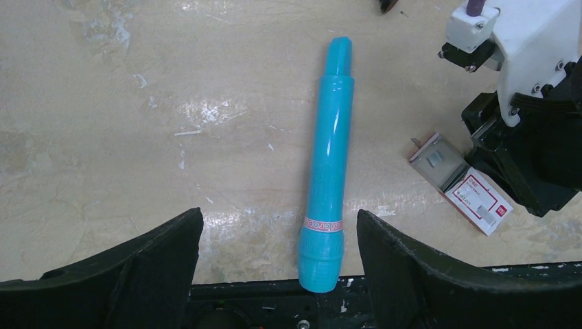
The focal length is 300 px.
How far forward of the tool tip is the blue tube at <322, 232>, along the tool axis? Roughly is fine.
About 0.05 meters.
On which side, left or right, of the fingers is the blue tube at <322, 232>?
The answer is right.
